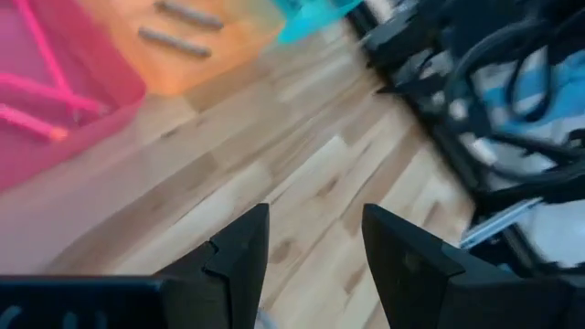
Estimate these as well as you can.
How should the jaws travel relative to themselves to get to the grey crayon at column 199, row 50, in cm? Just the number. Use signs: + is right and up and forward.

(-13.4, 6.7, 31.2)

